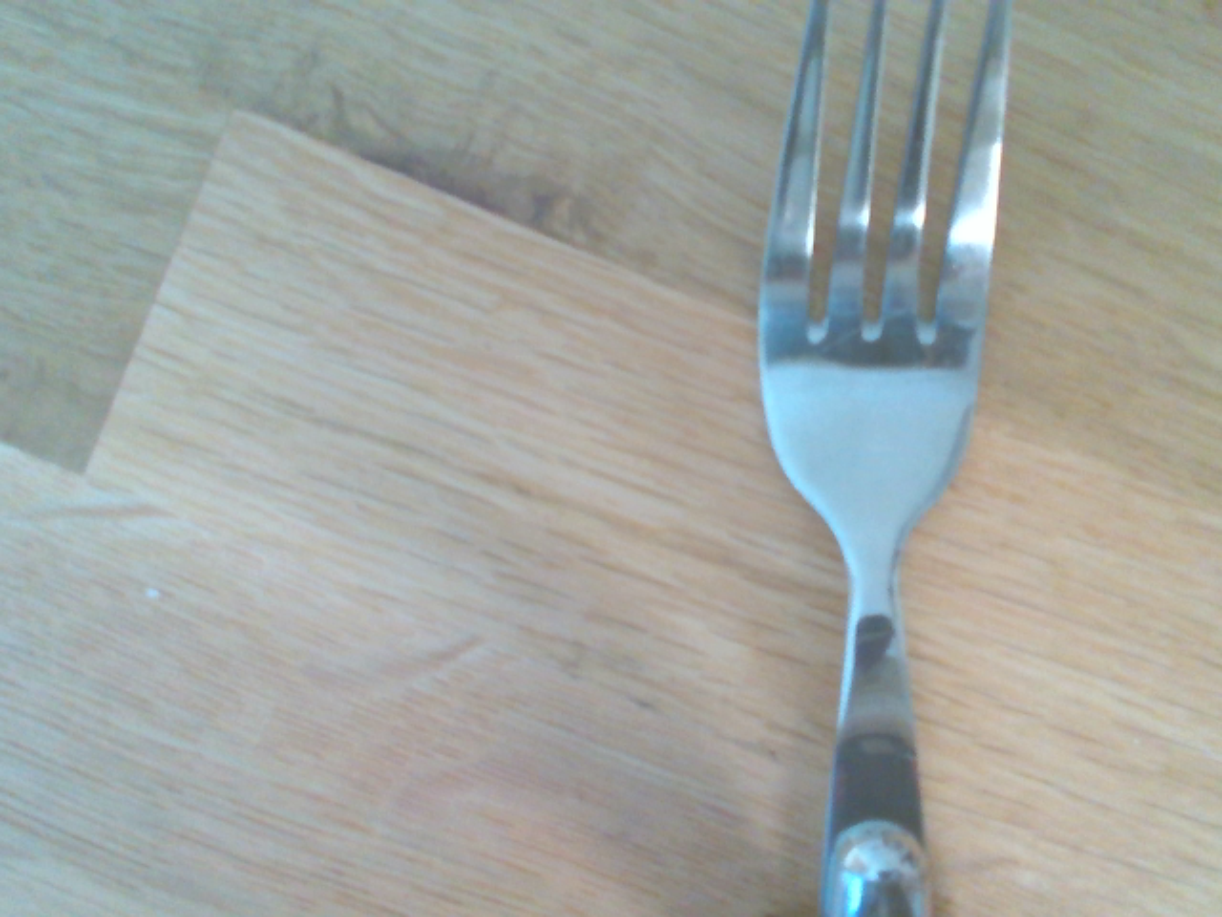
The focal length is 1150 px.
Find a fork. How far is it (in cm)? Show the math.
Position in the image: (879, 411)
Opposite edges: (772, 444), (960, 462)
Apparent size = √((960 - 772)² + (462 - 444)²) = 189 px
Physical size ≈ 2.2 cm
Distance from the camera = focal length · physical size / apparent size = 1150 · 2.2 / 189 = 13.4 cm
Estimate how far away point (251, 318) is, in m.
0.14
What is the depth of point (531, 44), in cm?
14.1
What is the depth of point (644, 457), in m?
0.14
